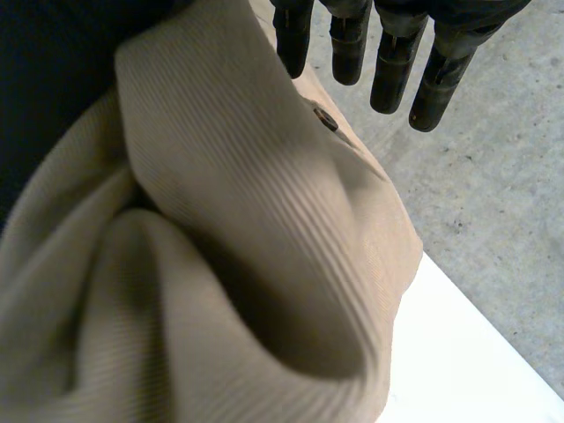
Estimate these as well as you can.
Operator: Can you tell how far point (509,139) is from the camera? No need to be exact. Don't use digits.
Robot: fifty-seven centimetres
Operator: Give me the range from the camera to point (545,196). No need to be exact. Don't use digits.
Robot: fifty-five centimetres
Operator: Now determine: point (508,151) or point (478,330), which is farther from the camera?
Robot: point (508,151)
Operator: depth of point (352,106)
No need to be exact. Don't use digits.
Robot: seventy centimetres
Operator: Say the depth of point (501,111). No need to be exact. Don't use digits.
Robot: fifty-eight centimetres
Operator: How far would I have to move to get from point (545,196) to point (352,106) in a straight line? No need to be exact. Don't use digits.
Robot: thirty-seven centimetres
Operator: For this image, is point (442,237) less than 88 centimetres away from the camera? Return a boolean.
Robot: true
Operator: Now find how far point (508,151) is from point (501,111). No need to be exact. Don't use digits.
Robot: seven centimetres
